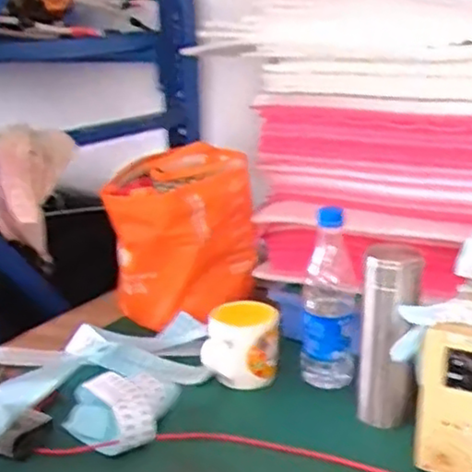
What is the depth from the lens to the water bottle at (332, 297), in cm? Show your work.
Edge pixels: (331, 206), (327, 390)
Real size across the line of sight ≈ 23.2 cm
Apparent size = √((331 - 327)² + (390 - 206)²) = 184 px
Focal length ≈ 680 px
Distance = focal length · real size / apparent size = 680 · 23.2 / 184 = 85.7 cm
